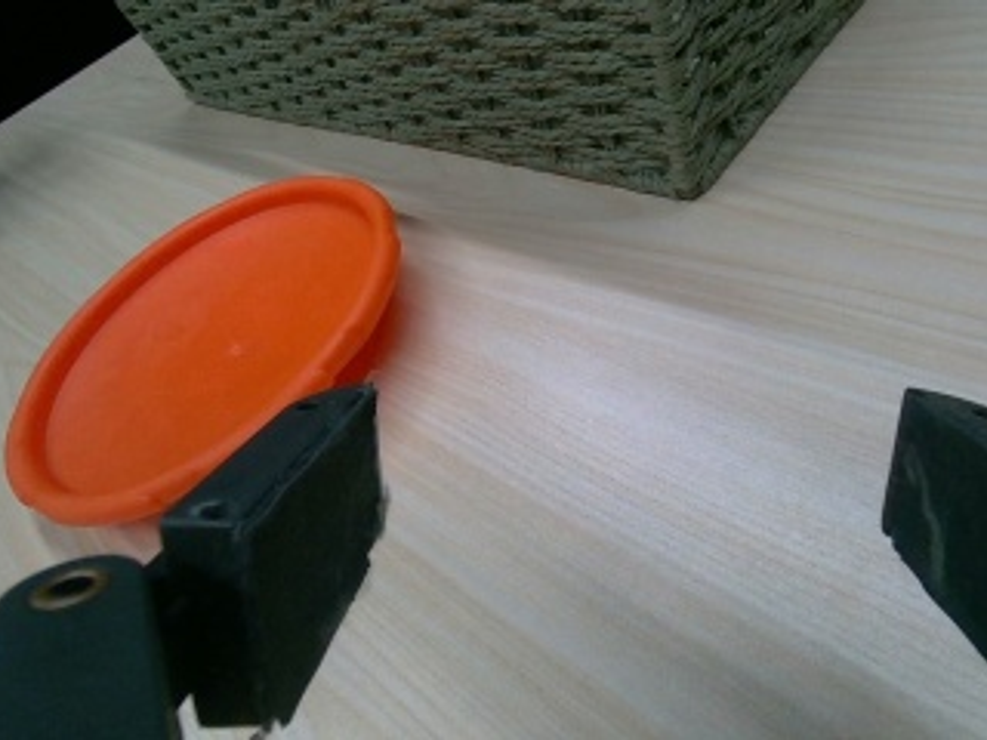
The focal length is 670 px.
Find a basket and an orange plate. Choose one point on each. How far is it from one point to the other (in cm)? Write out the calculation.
Basket: pixel (618, 94), depth ~ 20.9 cm
Orange plate: pixel (223, 328), depth ~ 25.1 cm
Difference in the image plane ~ 16.1 cm
Depth difference = 25.1 - 20.9 = 4.2 cm
Straight-line distance = sqrt(difference in the image plane**2 + depth difference**2) = sqrt(16.1**2 + 4.2**2) = 16.6 cm
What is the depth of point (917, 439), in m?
0.087
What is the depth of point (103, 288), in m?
0.271
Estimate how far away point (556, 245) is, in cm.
23.3
